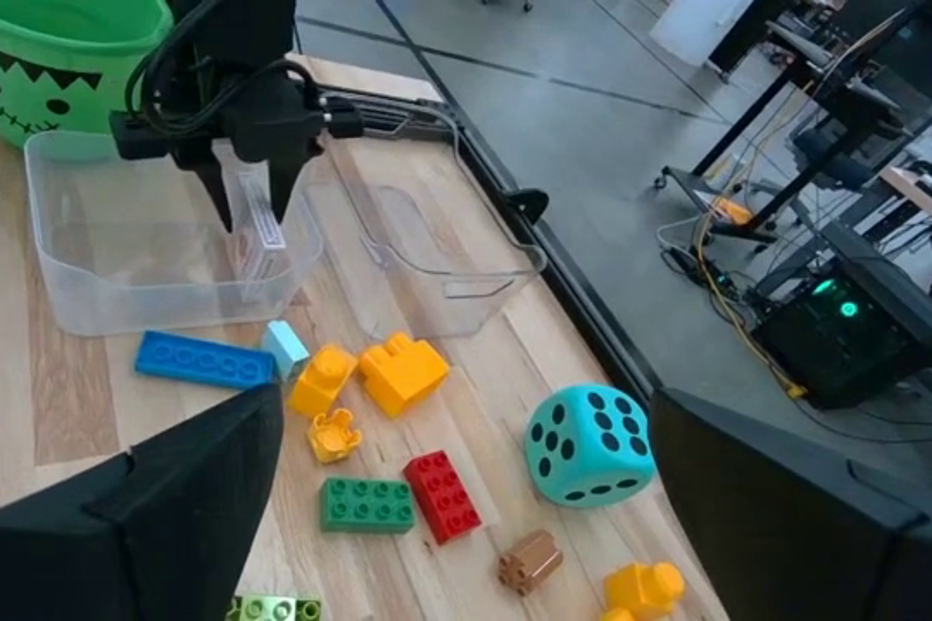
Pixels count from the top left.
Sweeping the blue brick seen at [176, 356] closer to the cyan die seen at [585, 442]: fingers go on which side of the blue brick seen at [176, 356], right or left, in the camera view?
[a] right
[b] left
b
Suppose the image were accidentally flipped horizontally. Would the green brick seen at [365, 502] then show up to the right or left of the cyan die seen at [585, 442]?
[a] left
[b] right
b
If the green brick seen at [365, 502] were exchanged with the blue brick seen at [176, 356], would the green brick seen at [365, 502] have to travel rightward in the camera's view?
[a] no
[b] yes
a
